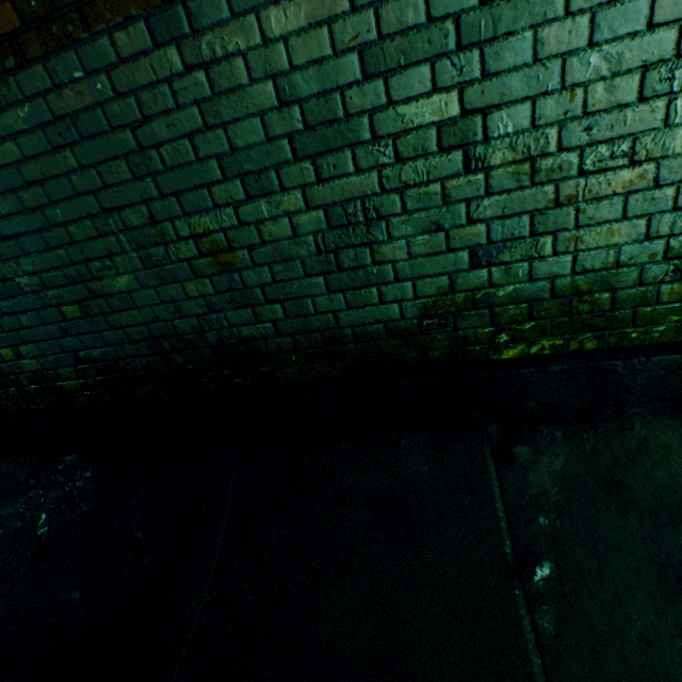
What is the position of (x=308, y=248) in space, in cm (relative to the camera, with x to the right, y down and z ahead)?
(-14, -41, 150)

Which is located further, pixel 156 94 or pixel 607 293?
pixel 607 293

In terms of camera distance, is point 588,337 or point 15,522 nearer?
point 588,337

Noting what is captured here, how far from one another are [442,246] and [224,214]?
3.10ft

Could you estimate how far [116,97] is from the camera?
4.35 feet

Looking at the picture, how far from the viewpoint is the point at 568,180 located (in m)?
1.24

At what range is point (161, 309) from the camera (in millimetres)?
1769

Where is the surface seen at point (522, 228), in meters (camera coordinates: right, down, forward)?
(0.71, -0.44, 1.33)

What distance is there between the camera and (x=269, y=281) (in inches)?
63.1

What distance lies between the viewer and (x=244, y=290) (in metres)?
1.64

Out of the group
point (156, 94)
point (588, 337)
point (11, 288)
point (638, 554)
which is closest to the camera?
point (638, 554)

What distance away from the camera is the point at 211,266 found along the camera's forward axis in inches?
63.5

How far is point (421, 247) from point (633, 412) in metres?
1.14

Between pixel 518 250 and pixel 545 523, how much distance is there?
107 cm

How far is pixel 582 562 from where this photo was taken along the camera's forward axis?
47.7 inches

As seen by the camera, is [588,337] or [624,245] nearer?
[624,245]

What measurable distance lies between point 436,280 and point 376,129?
63 cm

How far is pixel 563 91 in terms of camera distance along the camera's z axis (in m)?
1.12

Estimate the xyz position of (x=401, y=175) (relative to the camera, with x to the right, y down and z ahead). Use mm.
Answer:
(231, -636, 1310)

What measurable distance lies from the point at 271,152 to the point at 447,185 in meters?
0.70

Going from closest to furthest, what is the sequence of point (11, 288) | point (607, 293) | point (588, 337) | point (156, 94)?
point (156, 94)
point (607, 293)
point (588, 337)
point (11, 288)

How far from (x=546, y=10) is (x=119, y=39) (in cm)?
144

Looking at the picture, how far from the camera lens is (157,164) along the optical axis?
1.43 meters
